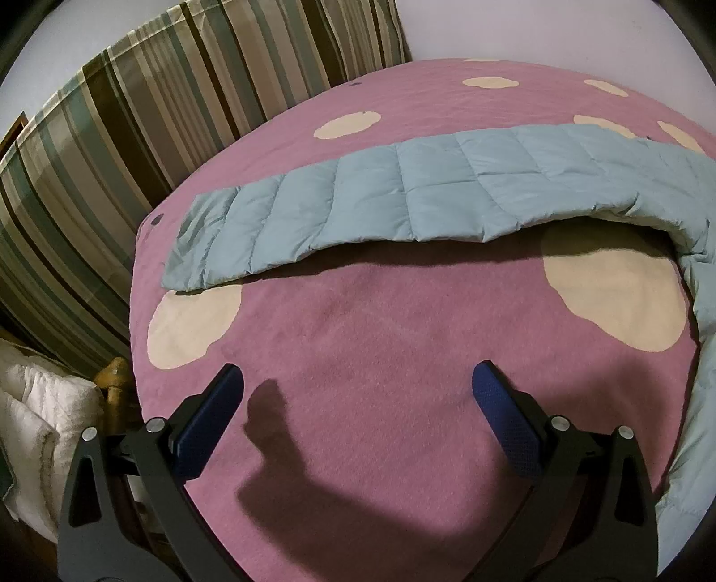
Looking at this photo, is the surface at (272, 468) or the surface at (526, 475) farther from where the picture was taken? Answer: the surface at (272, 468)
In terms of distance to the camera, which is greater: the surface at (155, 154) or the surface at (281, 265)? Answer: the surface at (155, 154)
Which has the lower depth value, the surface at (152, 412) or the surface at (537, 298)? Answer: the surface at (537, 298)
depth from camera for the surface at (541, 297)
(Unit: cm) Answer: 11.1 centimeters
